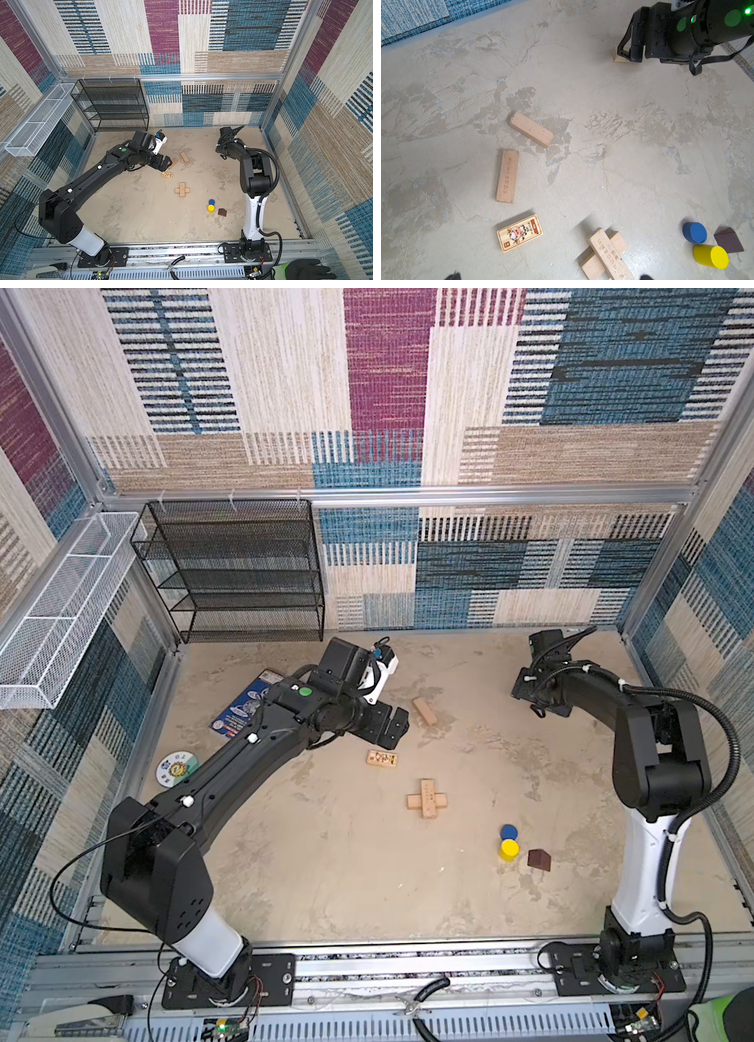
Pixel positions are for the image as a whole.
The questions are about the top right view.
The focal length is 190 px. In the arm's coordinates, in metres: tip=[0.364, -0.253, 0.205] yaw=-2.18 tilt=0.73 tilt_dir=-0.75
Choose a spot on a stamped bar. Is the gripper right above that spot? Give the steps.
Stamped bar: pixel (506, 175)
Spot straight below the gripper: (533, 231)
Gap right in the image ≈ -0.040 m
Gap up in the image ≈ 0.075 m
Image right, in the arm's axes = (cos(yaw), sin(yaw)) = (cos(-2.18), sin(-2.18)) = (-0.572, -0.820)
Image up, in the arm's axes = (-sin(yaw), cos(yaw)) = (0.820, -0.572)
Move = gap right × image right + gap up × image up = -0.040 × (-0.572, -0.820) + 0.075 × (0.820, -0.572) = (0.084, -0.010) m
New position = tip + move = (0.364, -0.253) + (0.084, -0.010) = (0.448, -0.263) m
Distance to move = √(0.084² + (-0.010)²) = 0.085 m
Lined up (within 0.02 m)? 0.085 ≥ 0.02, so no
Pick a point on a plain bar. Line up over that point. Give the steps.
Plain bar: pixel (531, 133)
Spot straight below the gripper: (533, 231)
Gap right in the image ≈ -0.006 m
Gap up in the image ≈ 0.142 m
Image right, in the arm's axes = (cos(yaw), sin(yaw)) = (cos(-2.18), sin(-2.18)) = (-0.572, -0.820)
Image up, in the arm's axes = (-sin(yaw), cos(yaw)) = (0.820, -0.572)
Move = gap right × image right + gap up × image up = -0.006 × (-0.572, -0.820) + 0.142 × (0.820, -0.572) = (0.120, -0.076) m
New position = tip + move = (0.364, -0.253) + (0.120, -0.076) = (0.484, -0.329) m
Distance to move = √(0.120² + (-0.076)²) = 0.142 m
Lined up already (within 0.02 m)? 0.142 ≥ 0.02, so no
